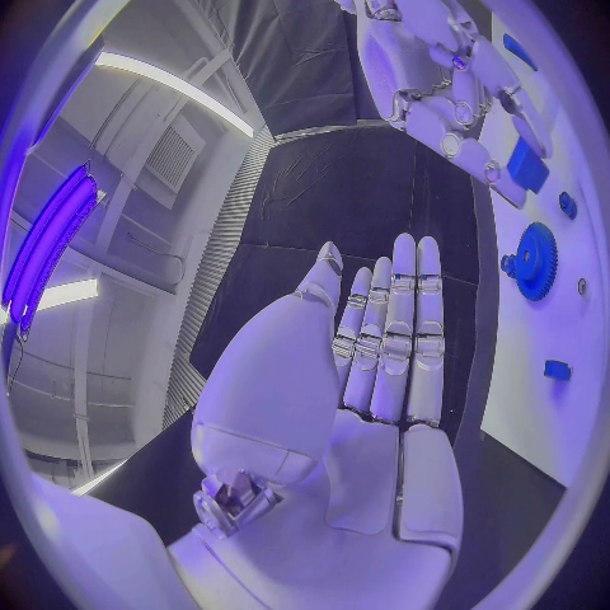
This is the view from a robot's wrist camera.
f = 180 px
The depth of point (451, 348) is 506mm.
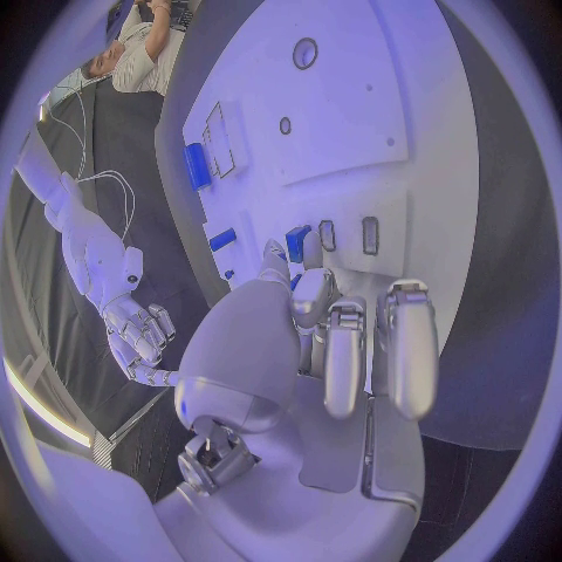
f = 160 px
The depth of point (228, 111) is 128mm.
